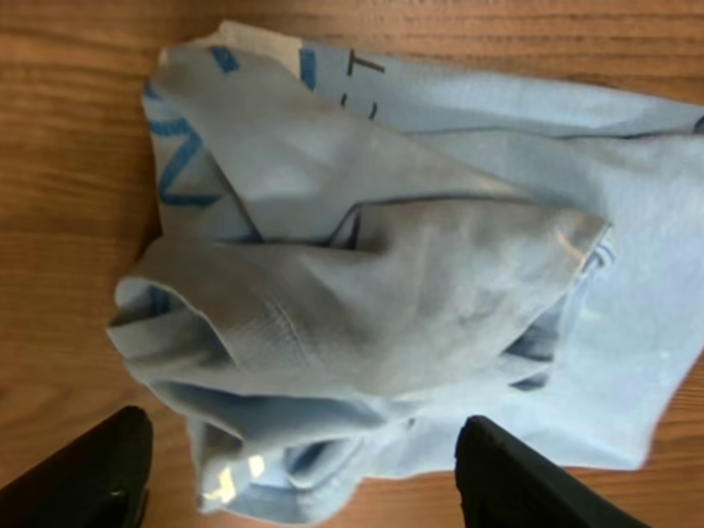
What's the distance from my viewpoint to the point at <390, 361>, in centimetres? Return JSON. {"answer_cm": 14.8}
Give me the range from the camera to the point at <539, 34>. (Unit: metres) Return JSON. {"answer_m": 0.189}
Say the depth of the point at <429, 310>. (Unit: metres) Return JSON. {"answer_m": 0.148}
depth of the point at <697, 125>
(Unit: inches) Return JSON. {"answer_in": 8.3}
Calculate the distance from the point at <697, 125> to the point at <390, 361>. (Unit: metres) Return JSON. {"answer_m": 0.170}
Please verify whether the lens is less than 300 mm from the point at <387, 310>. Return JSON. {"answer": true}
